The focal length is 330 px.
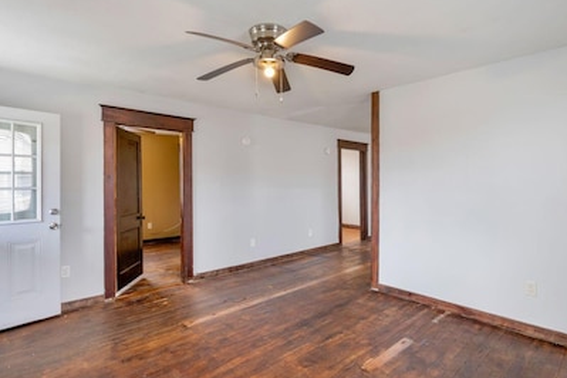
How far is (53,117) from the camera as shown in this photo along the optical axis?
10.9ft

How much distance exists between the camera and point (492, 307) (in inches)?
113

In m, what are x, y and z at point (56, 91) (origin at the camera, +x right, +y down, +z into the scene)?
(-2.25, -0.98, 3.48)

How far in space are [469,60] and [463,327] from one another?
2.35 m

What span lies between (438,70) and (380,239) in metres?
1.91

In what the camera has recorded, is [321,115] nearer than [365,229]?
Yes

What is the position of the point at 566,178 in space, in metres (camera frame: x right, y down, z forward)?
(2.25, -0.09, 2.44)

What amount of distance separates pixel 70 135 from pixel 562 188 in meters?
4.58

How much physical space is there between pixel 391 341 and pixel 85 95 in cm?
383

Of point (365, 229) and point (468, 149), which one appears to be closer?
point (468, 149)

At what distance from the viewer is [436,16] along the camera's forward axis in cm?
201

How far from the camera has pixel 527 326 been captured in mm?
2651

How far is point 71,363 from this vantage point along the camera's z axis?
2.52 m

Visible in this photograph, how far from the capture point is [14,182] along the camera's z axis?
317 cm

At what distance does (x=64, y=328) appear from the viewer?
10.2 feet

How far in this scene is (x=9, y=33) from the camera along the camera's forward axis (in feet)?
7.99

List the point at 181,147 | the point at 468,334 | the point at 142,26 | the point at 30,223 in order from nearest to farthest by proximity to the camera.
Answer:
1. the point at 142,26
2. the point at 468,334
3. the point at 30,223
4. the point at 181,147

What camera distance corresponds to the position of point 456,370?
2202 mm

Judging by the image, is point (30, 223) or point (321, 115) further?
point (321, 115)

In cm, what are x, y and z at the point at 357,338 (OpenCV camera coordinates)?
(63, 123, 270)

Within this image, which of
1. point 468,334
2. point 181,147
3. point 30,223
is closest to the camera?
point 468,334

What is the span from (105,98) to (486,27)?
3.69 metres

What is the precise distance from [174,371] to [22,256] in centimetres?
190
